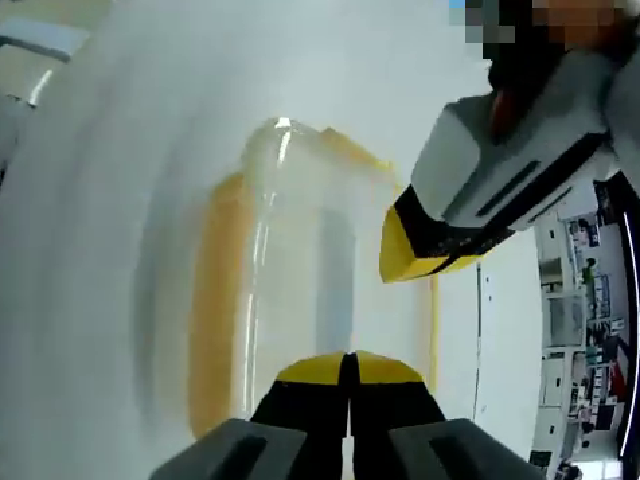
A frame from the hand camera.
- point (573, 358) depth estimate (cm): 139.3
- measured depth of point (484, 270) (cm): 42.5
- camera depth of point (546, 379) (cm): 143.1
- point (291, 235)/point (428, 168) farther from lens: point (291, 235)
- d(point (546, 379), point (206, 93)) (cm): 247.0
- point (313, 199) z-depth (cm): 23.6
- d(point (313, 199), point (573, 358)) (cm): 246.9
- true distance point (428, 168) to point (484, 270) (cm): 43.2
